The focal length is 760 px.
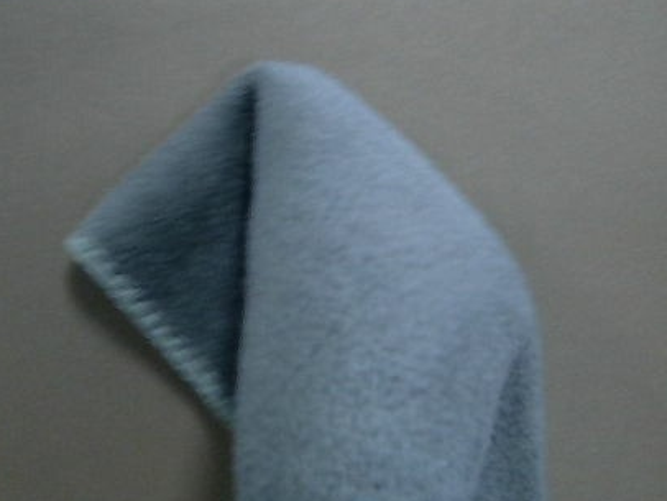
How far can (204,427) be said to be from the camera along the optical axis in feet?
0.67

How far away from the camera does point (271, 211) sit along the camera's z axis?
19.6 cm

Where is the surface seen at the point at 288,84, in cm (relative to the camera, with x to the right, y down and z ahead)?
(-1.2, -4.6, 20.9)

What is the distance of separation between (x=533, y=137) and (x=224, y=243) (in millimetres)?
94

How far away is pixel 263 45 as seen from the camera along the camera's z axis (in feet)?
0.71

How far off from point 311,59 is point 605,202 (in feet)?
0.31

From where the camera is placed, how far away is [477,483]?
0.19 meters

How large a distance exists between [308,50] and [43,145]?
0.08 metres

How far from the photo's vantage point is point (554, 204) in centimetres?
22.1

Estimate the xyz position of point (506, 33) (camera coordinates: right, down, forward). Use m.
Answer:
(0.050, -0.063, 0.225)

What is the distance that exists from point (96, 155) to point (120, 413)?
7.1 centimetres

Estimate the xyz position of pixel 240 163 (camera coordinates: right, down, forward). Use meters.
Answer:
(-0.025, -0.024, 0.208)

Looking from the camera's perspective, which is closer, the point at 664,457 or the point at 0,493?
the point at 0,493

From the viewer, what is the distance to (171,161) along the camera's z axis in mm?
207

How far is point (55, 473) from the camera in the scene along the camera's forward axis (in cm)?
19.8

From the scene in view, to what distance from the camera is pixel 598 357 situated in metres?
0.22

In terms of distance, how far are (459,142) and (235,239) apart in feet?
0.23

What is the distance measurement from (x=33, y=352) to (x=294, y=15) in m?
0.12

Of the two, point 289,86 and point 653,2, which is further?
point 653,2

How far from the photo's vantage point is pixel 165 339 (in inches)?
8.02
